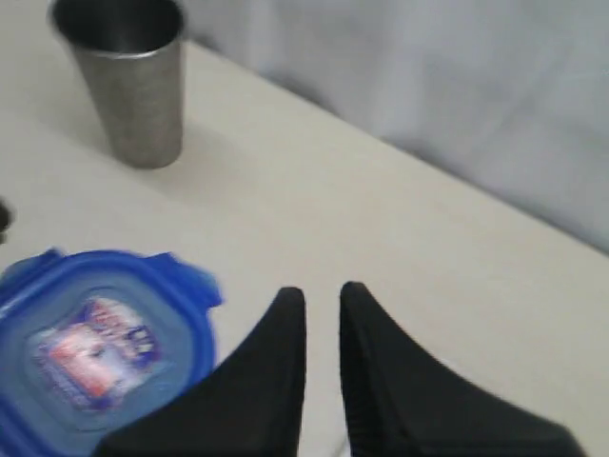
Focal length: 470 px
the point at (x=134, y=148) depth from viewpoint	39.2cm
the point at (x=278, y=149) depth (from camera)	47.1cm
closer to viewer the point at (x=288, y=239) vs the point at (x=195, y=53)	The point at (x=288, y=239)
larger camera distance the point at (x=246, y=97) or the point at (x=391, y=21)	The point at (x=246, y=97)
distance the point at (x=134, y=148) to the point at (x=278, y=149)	14.0cm
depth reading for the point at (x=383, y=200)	45.9cm
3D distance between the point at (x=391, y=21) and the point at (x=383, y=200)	16.2cm
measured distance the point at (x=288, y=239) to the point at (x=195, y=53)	25.2cm
